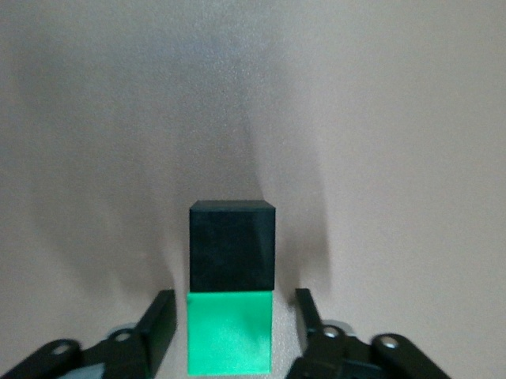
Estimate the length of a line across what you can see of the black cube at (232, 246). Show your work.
Real span ≈ 3.3 cm
Opposite edges: (190, 246), (274, 246)
Apparent span = 274 − 190 = 84 px
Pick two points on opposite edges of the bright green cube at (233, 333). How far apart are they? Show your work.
Real span ≈ 3.3 cm
Opposite edges: (188, 333), (270, 333)
Apparent span = 270 − 188 = 82 px
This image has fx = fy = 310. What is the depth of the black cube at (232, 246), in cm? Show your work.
Depth = focal length × real span / apparent span = 310 × 3.3 / 84 = 12.2 cm
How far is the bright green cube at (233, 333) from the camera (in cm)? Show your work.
Depth = focal length × real span / apparent span = 310 × 3.3 / 82 = 12.5 cm
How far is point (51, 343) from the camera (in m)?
0.104
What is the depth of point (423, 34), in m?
0.161
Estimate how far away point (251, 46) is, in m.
0.154
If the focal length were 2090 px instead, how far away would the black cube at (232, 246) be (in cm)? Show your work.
Depth = focal length × real span / apparent span = 2090 × 3.3 / 84 = 82.1 cm
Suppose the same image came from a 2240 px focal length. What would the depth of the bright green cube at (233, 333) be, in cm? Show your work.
Depth = focal length × real span / apparent span = 2240 × 3.3 / 82 = 90.1 cm
